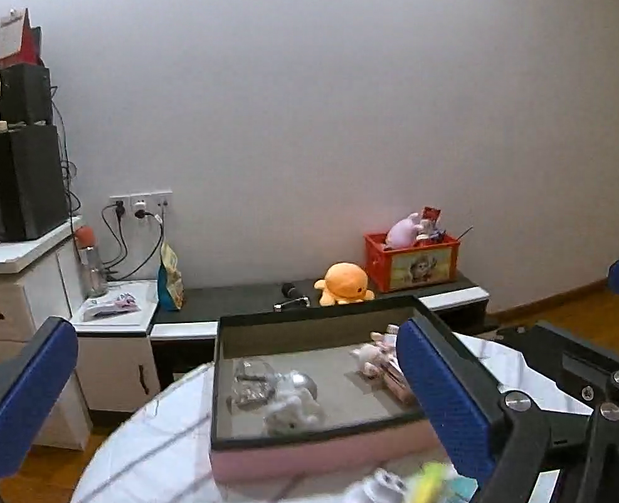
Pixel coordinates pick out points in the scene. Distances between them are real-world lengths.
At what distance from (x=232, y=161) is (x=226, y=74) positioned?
0.318m

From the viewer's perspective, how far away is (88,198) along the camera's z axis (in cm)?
128.1

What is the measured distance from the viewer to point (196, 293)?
1.421 m

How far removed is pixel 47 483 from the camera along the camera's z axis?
2.861ft

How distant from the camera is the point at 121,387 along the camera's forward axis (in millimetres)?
1135

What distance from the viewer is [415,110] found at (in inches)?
56.40

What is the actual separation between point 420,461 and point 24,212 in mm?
1202

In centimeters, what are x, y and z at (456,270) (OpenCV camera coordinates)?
(61.0, 8.9, 151.4)

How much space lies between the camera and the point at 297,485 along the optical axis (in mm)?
305

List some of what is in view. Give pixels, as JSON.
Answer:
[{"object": "clear bottle", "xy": [253, 381]}]

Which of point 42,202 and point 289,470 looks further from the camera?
point 42,202

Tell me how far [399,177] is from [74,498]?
146.5 centimetres

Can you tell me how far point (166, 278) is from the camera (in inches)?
48.82

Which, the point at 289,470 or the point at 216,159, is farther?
the point at 216,159

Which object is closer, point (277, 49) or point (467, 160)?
point (277, 49)

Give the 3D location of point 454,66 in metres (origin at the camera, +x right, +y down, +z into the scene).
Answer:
(0.647, -0.742, 1.414)

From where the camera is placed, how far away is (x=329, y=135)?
1.394 m

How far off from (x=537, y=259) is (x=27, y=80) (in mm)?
2358
